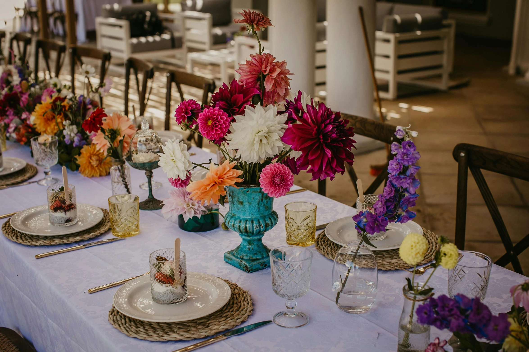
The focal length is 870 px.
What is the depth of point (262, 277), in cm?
210.6
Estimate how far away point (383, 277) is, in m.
2.110
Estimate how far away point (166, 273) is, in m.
1.914
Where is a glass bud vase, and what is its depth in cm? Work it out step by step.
Pixel: (355, 278)
Edges: (354, 312), (355, 240)
Size in pixels = √((355 - 354)² + (312 - 240)²) = 72 px
Actual size ≈ 16.4 cm
Depth = focal length · actual size / size in pixels = 870 · 16.4 / 72 = 198.2 cm
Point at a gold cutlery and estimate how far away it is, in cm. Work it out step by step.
Pixel: (77, 247)
Edges: (35, 257), (124, 238)
Size in pixels = √((124 - 35)² + (257 - 238)²) = 91 px
Actual size ≈ 23.7 cm
Depth = focal length · actual size / size in pixels = 870 · 23.7 / 91 = 226.6 cm
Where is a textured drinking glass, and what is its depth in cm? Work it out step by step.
Pixel: (291, 282)
Edges: (290, 246), (291, 327)
Size in pixels = √((291 - 290)² + (327 - 246)²) = 81 px
Actual size ≈ 17.4 cm
Depth = focal length · actual size / size in pixels = 870 · 17.4 / 81 = 186.9 cm
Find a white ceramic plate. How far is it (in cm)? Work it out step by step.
Pixel: (184, 311)
Edges: (114, 304), (230, 295)
Size in pixels = √((230 - 114)² + (304 - 295)²) = 116 px
Actual size ≈ 26.3 cm
Depth = focal length · actual size / size in pixels = 870 · 26.3 / 116 = 197.2 cm
